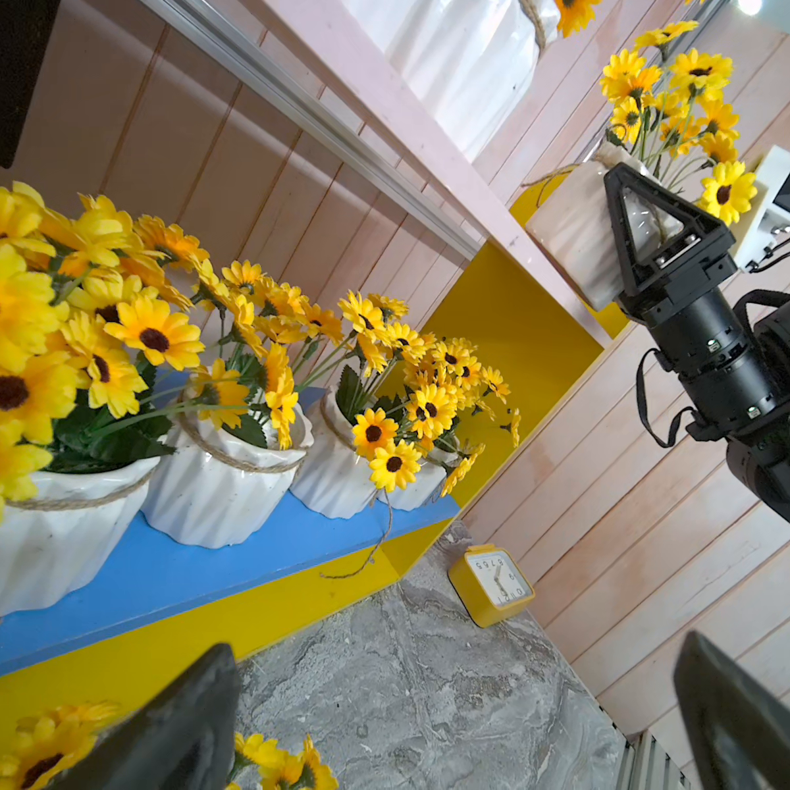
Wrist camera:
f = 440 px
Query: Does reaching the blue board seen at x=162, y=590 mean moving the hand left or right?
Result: left
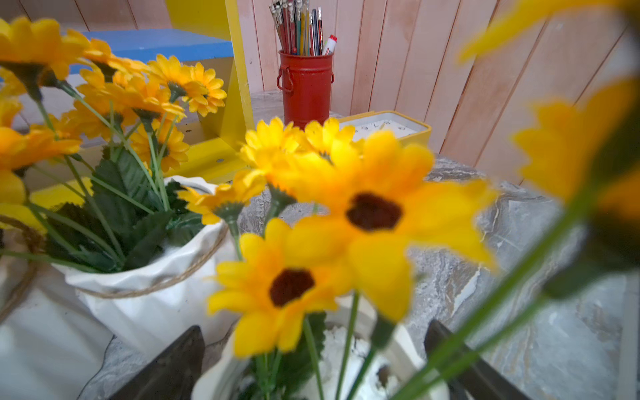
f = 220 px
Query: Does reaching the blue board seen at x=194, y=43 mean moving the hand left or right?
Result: left
